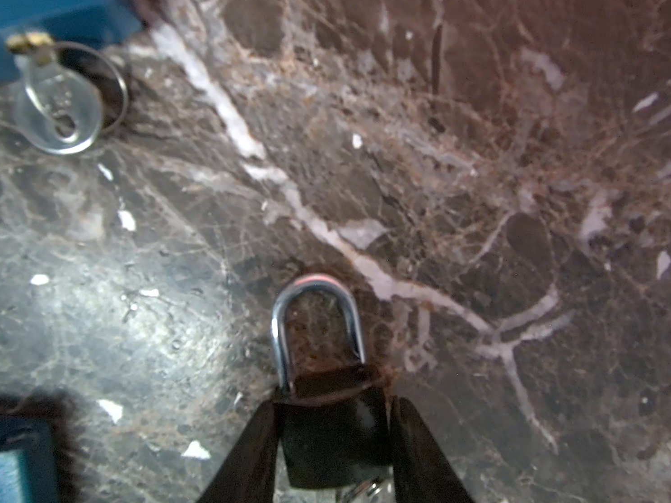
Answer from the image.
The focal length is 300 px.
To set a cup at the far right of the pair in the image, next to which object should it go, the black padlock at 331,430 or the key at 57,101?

the black padlock

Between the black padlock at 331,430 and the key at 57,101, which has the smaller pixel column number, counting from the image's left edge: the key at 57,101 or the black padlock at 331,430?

the key

